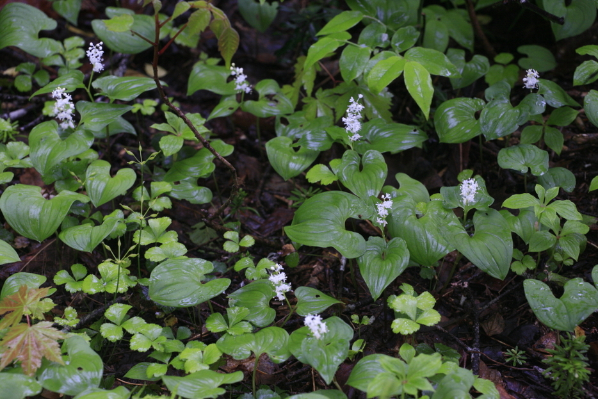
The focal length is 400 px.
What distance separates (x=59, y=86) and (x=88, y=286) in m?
1.40

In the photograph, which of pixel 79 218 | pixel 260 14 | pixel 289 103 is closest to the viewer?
pixel 79 218

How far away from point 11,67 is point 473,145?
441cm

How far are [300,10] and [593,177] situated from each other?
3.11 metres

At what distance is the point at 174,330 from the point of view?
7.59 feet

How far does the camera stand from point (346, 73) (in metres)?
2.77

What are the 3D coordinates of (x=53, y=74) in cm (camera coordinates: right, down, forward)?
(-241, -122, 396)

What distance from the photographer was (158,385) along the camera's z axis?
197 centimetres

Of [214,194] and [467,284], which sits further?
[214,194]

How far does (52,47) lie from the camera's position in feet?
11.0

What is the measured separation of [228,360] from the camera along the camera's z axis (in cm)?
220

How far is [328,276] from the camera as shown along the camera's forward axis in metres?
2.65

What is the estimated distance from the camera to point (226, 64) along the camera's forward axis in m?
2.59

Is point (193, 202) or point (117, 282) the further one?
point (193, 202)

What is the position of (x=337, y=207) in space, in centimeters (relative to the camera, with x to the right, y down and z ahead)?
(22, 4, 231)

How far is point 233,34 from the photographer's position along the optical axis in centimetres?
250

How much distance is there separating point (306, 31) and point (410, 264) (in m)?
2.47

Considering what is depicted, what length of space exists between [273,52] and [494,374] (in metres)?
3.77

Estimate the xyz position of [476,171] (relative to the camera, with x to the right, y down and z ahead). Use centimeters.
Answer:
(140, -22, 319)

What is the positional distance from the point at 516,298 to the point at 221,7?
4.24m

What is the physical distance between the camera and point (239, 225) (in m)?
2.79

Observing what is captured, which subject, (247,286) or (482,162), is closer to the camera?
(247,286)

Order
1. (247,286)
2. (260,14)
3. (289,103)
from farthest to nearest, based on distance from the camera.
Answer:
(260,14), (289,103), (247,286)
